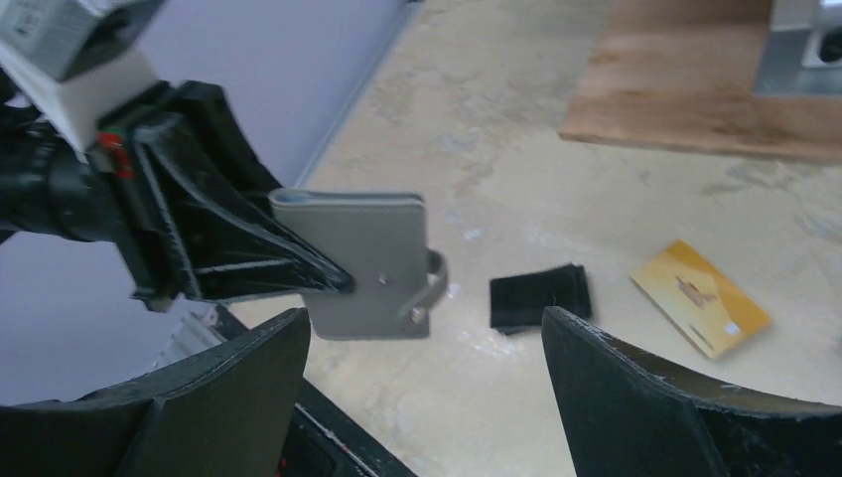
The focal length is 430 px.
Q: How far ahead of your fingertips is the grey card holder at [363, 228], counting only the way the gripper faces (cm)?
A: The grey card holder at [363, 228] is 7.1 cm ahead.
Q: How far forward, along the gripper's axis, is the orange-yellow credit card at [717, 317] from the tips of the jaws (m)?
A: About 0.110 m, forward only.
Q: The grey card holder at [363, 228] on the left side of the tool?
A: yes
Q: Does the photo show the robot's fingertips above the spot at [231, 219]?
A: No.
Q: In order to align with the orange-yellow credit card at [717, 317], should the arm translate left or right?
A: Easy: right.
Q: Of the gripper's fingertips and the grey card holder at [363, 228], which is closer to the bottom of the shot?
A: The gripper's fingertips are closer to the bottom edge than the grey card holder at [363, 228].
